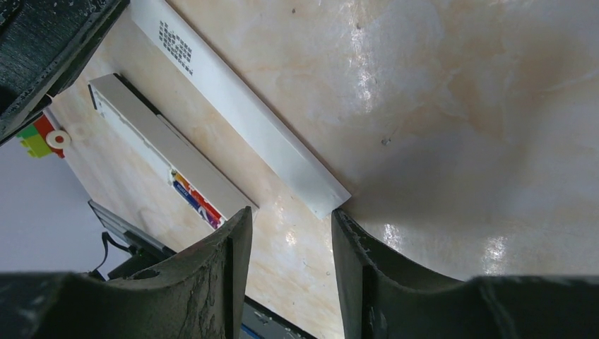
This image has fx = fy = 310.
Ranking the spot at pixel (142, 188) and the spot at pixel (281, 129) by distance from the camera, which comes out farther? the spot at pixel (142, 188)
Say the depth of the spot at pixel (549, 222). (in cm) around 9.0 centimetres
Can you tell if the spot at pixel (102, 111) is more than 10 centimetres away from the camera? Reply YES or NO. YES
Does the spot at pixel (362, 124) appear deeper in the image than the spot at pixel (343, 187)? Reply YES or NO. NO
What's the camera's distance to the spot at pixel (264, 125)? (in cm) around 14.5 centimetres
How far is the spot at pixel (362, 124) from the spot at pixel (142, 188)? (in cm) around 31.6 centimetres
